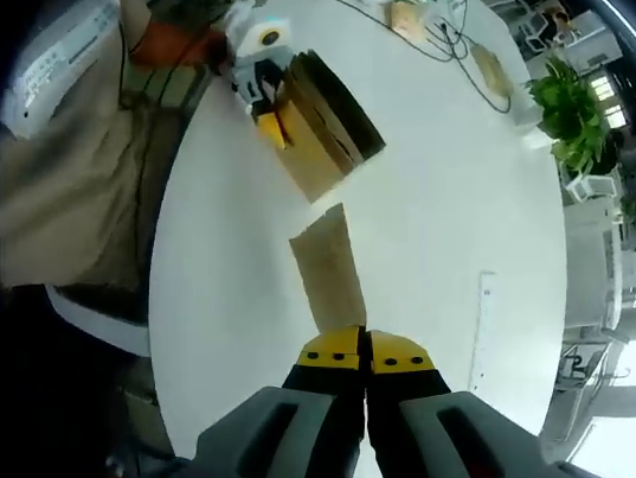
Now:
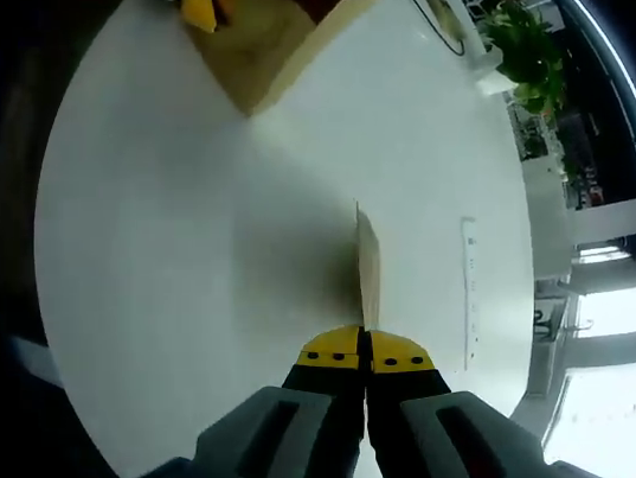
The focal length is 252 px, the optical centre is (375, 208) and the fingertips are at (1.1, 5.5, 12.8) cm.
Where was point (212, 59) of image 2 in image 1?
[284, 159]
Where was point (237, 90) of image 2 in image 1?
[303, 185]
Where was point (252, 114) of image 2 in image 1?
[315, 200]
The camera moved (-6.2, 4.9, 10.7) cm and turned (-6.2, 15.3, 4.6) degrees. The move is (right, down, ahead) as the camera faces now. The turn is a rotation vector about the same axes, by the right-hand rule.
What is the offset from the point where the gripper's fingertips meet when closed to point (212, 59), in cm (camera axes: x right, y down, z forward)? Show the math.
In image 1: (284, 159)
Lens distortion: too large to triangulate
Depth by eye ≈ 16.0 cm
Right of the camera ≈ -14.6 cm
Down from the camera ≈ -13.3 cm
Offset = (right, down, depth) − fingertips = (-14.6, -13.3, 16.0) − (1.1, 5.5, 12.8) = (-15.7, -18.8, 3.2) cm
Between the fingers? no
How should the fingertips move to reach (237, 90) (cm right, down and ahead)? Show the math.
In image 1: (303, 185)
Lens distortion: too large to triangulate
Depth by eye ≈ 17.5 cm
Right of the camera ≈ -11.9 cm
Down from the camera ≈ -10.1 cm
Offset = (right, down, depth) − fingertips = (-11.9, -10.1, 17.5) − (1.1, 5.5, 12.8) = (-13.0, -15.6, 4.7) cm
Between the fingers? no
